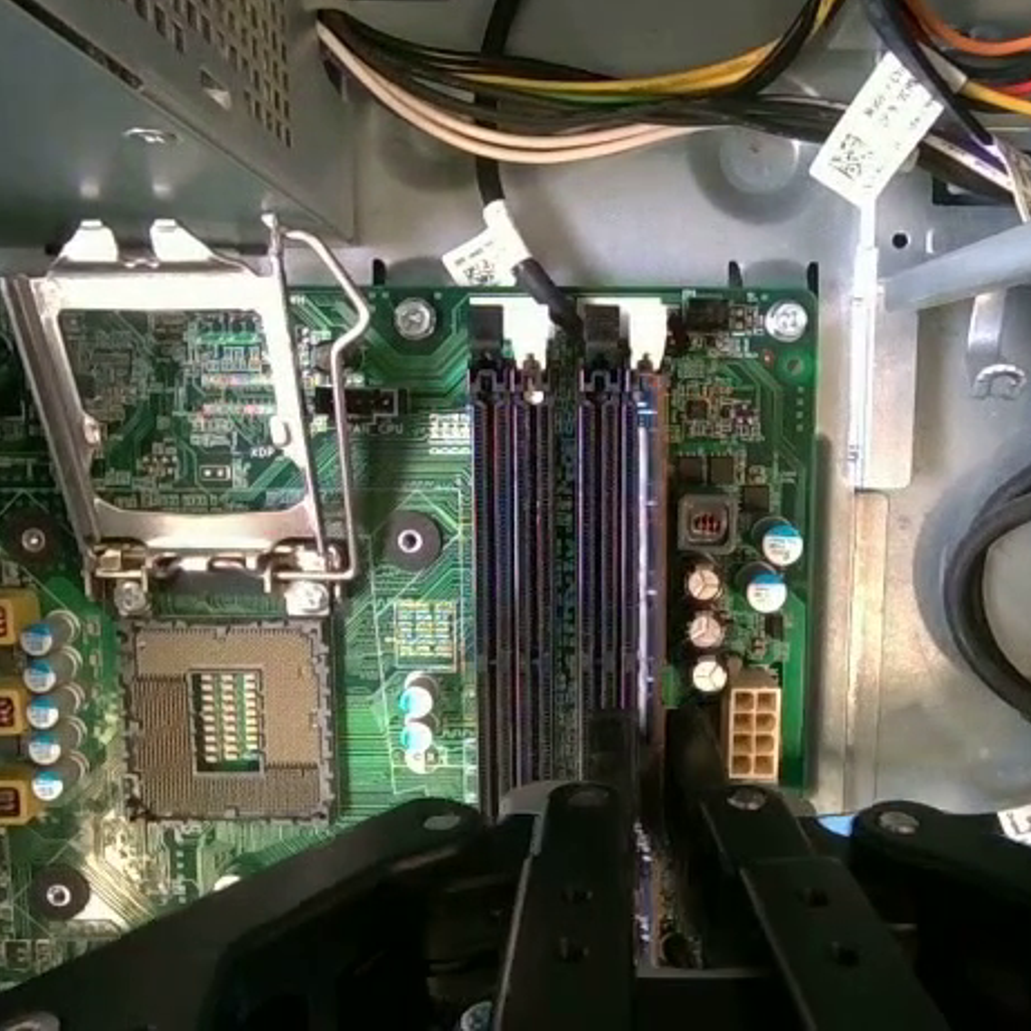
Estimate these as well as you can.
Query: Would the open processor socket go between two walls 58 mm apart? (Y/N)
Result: Y
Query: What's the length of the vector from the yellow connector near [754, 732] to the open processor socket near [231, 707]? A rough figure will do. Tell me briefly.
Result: That's roughly 105 mm.
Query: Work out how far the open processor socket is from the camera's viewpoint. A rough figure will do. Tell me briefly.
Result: Around 178 mm.
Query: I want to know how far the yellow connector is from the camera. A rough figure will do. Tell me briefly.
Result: Somewhere near 171 mm.
